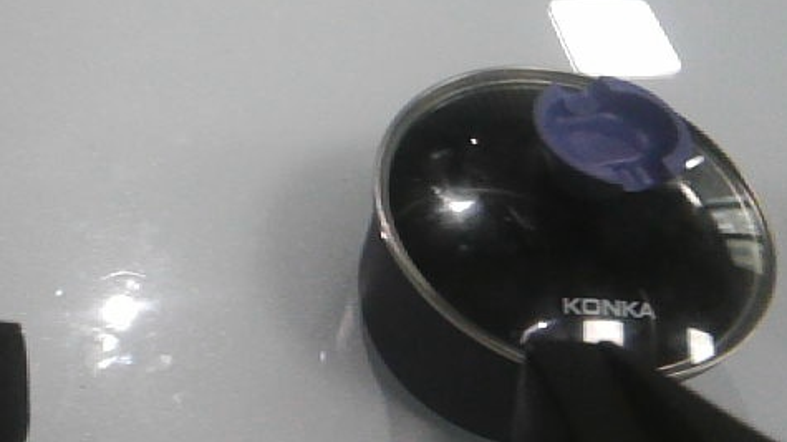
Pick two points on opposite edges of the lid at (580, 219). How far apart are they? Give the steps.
Physical size ≈ 17.0 cm
Edges: (379, 200), (770, 237)
Size in the image = √((770 − 379)² + (237 − 200)²) = 393 px
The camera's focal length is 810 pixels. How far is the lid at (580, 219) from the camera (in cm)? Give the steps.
Distance = focal length × physical size / size in the image = 810 × 17.0 / 393 = 35.0 cm
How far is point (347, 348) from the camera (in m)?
0.401
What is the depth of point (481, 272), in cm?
32.6
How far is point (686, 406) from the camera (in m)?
0.089
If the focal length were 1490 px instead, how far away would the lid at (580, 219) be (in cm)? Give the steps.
Distance = focal length × physical size / size in the image = 1490 × 17.0 / 393 = 64.5 cm
